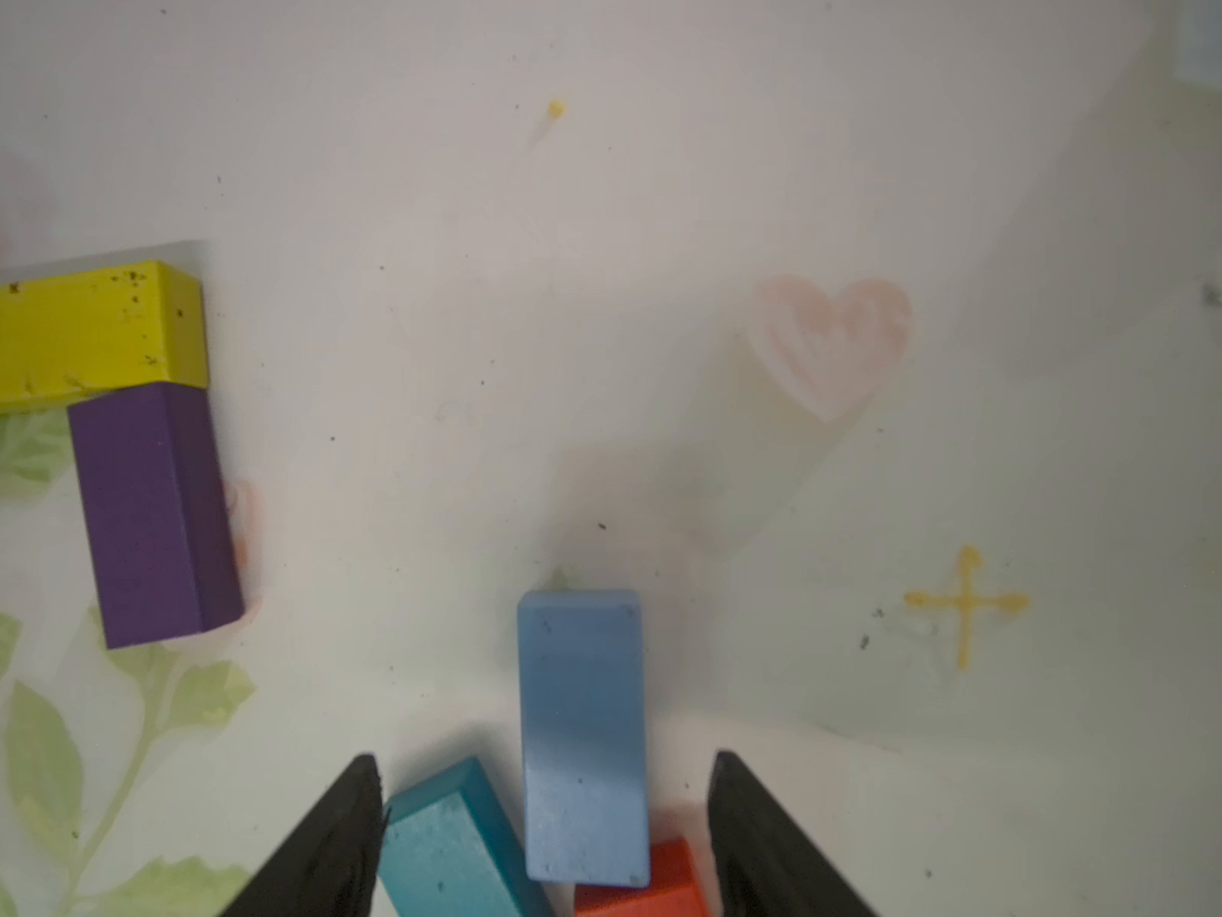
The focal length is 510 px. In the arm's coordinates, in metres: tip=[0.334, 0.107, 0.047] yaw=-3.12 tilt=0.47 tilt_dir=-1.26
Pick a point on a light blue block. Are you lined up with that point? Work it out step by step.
Light blue block: pixel (580, 632)
Where the gripper would land: (562, 706)
Offset right in the image ≈ 0.003 m
Offset up in the image ≈ 0.017 m
Image right, in the arm's axes = (cos(yaw), sin(yaw)) = (cos(-3.12), sin(-3.12)) = (-1.000, -0.022)
Image up, in the arm's axes = (-sin(yaw), cos(yaw)) = (0.022, -1.000)
Move = offset right * image right + offset up * image up = 0.003 * (-1.000, -0.022) + 0.017 * (0.022, -1.000) = (-0.003, -0.017) m
New position = tip + move = (0.334, 0.107) + (-0.003, -0.017) = (0.331, 0.090) m
Length of the move = sqrt((-0.003)^2 + (-0.017)^2) = 0.017 m
Lined up (within 0.02 m)? 0.017 < 0.02, so yes
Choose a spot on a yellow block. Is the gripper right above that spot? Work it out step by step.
Yellow block: pixel (24, 345)
Where the gripper would land: (562, 706)
Offset right in the image ≈ -0.143 m
Offset up in the image ≈ 0.081 m
Image right, in the arm's axes = (cos(yaw), sin(yaw)) = (cos(-3.12), sin(-3.12)) = (-1.000, -0.022)
Image up, in the arm's axes = (-sin(yaw), cos(yaw)) = (0.022, -1.000)
Move = offset right * image right + offset up * image up = -0.143 * (-1.000, -0.022) + 0.081 * (0.022, -1.000) = (0.145, -0.078) m
New position = tip + move = (0.334, 0.107) + (0.145, -0.078) = (0.479, 0.029) m
Length of the move = sqrt(0.145^2 + (-0.078)^2) = 0.165 m
Lined up (within 0.02 m)? 0.165 >= 0.02, so no
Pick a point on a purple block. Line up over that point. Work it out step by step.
Purple block: pixel (162, 549)
Where the gripper would land: (562, 706)
Offset right in the image ≈ -0.102 m
Offset up in the image ≈ 0.032 m
Image right, in the arm's axes = (cos(yaw), sin(yaw)) = (cos(-3.12), sin(-3.12)) = (-1.000, -0.022)
Image up, in the arm's axes = (-sin(yaw), cos(yaw)) = (0.022, -1.000)
Move = offset right * image right + offset up * image up = -0.102 * (-1.000, -0.022) + 0.032 * (0.022, -1.000) = (0.103, -0.030) m
New position = tip + move = (0.334, 0.107) + (0.103, -0.030) = (0.437, 0.077) m
Length of the move = sqrt(0.103^2 + (-0.030)^2) = 0.107 m
Already lined up (within 0.02 m)? 0.107 >= 0.02, so no
